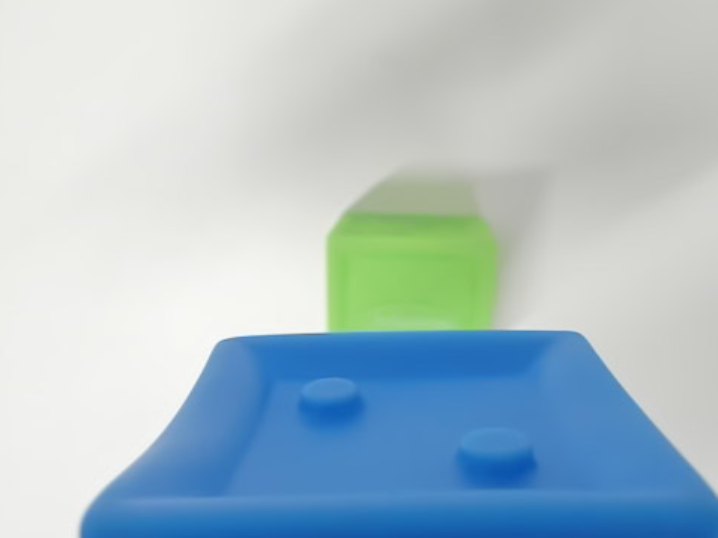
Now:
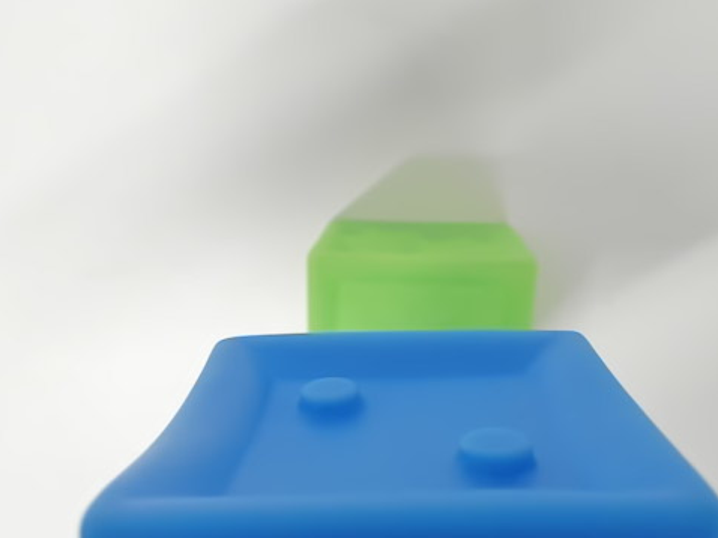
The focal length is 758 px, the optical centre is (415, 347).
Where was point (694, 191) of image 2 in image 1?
[625, 190]
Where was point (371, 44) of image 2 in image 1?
[375, 77]
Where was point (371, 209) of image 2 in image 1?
[375, 204]
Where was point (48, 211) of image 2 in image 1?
[125, 204]
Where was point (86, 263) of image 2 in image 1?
[153, 245]
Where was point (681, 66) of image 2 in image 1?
[612, 95]
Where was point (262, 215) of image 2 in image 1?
[290, 208]
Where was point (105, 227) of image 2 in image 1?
[169, 217]
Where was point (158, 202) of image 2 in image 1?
[210, 197]
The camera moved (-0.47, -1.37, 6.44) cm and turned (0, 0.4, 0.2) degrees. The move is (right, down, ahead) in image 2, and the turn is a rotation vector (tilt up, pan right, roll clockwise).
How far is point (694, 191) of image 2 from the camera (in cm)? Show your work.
Same point in image 1: (625, 190)
Lens distortion: small
With the camera's turn undone = (625, 190) rotated by (0, -0.4, -0.2) degrees = (619, 190)
Disparity in x = 619 - 694 = -75 px
Pixels from centre = 619 - 415 = 204 px
Depth = (focal length · move right - pixels from centre · move ahead) / disparity = (758 · (-0.47) - 204 · 6.44) / (-75) = (-356.26 - 1313.76) / (-75) = -1670.02 / (-75) = 22.3 cm
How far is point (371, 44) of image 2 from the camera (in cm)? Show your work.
Same point in image 1: (375, 77)
Lens distortion: small
With the camera's turn undone = (375, 77) rotated by (0, -0.4, -0.2) degrees = (369, 77)
Disparity in y = 77 - 44 = 33 px
Pixels from centre = 77 - 347 = -270 px
Depth = (focal length · move down - pixels from centre · move ahead) / disparity = (758 · (-1.37) - (-270) · 6.44) / 33 = (-1038.46 - (-1738.8)) / 33 = 700.34 / 33 = 21.2 cm
